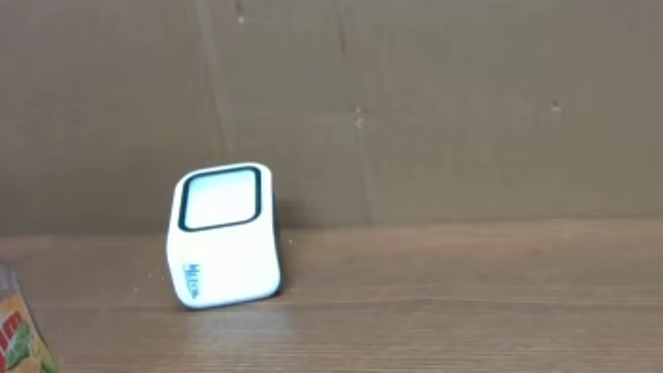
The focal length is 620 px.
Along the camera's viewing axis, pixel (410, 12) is 0.575 metres out.
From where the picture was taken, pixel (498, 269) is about 0.525 metres away.
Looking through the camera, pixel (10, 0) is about 0.700 metres away.
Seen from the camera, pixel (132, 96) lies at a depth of 0.697 metres.
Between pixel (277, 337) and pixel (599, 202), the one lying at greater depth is pixel (599, 202).
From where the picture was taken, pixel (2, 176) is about 0.791 metres away.
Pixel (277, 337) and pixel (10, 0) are 0.468 metres apart.
